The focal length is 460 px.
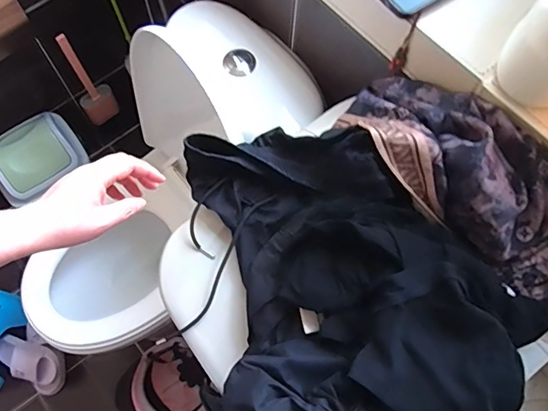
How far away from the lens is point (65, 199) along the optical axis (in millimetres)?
423

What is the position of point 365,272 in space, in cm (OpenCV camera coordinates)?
(9.2, 7.0, 47.2)

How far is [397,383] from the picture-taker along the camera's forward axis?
0.403 meters

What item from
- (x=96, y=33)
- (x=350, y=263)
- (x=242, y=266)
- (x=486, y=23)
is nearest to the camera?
(x=350, y=263)

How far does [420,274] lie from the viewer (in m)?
0.443

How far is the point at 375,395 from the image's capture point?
0.401 metres

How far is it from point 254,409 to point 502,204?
31.4cm

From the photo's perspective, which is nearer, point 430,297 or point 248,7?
point 430,297

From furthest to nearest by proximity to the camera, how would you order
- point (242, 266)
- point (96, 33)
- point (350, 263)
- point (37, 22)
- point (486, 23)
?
point (96, 33) > point (37, 22) > point (486, 23) > point (242, 266) > point (350, 263)

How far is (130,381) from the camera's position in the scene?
3.814 ft

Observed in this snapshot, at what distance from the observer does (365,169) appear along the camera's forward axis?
0.510 meters

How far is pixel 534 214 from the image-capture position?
51.3cm

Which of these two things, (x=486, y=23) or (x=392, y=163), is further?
(x=486, y=23)

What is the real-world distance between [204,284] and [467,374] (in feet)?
1.016

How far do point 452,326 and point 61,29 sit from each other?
1.069 m

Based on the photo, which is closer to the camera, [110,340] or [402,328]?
[402,328]

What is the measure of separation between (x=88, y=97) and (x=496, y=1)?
108.5 cm

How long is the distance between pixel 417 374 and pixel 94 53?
1.145m

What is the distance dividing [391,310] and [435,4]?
0.376 m

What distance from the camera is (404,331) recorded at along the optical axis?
421 mm

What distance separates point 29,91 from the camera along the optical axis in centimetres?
122.6

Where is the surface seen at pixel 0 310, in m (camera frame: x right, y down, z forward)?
(-0.737, 0.285, 1.176)

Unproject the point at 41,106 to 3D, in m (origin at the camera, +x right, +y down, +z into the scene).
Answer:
(-0.654, -0.275, 1.279)
